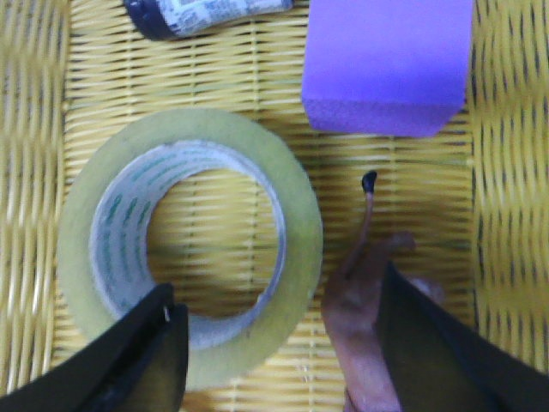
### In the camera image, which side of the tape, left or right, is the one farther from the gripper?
Left

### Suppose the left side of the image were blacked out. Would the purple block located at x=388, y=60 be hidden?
No

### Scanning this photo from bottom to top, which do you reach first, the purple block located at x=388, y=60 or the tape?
The tape

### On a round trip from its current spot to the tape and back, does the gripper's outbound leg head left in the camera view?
Yes

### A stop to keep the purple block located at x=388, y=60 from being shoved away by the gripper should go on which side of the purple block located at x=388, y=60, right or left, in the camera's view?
Right

